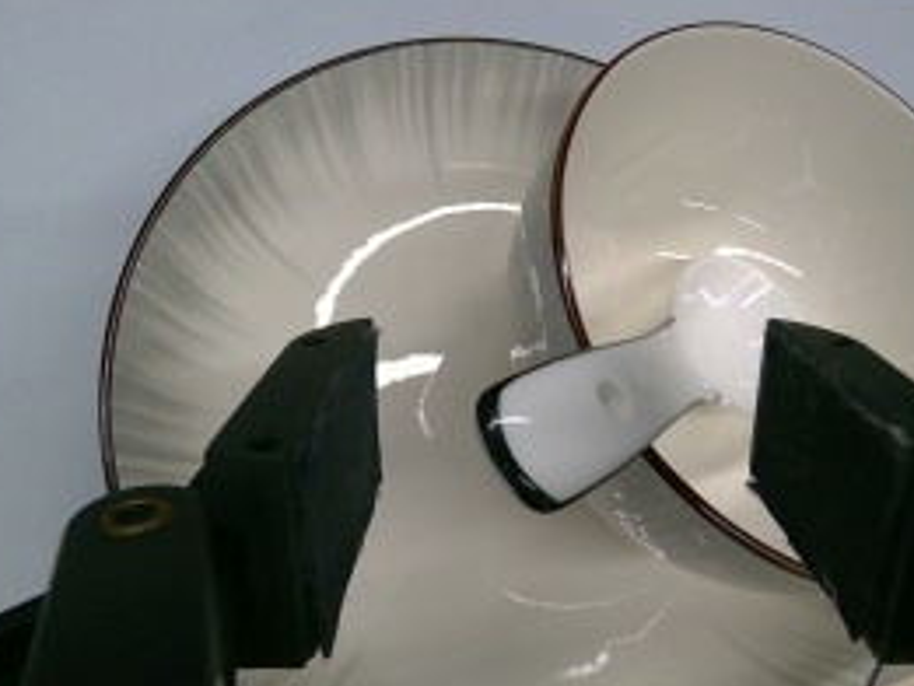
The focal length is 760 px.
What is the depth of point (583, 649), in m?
0.168
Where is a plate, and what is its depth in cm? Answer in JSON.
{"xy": [551, 666], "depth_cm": 16.4}
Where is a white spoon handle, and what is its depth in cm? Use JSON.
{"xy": [576, 414], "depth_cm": 9.7}
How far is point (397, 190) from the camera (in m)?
0.189
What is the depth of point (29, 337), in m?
0.160
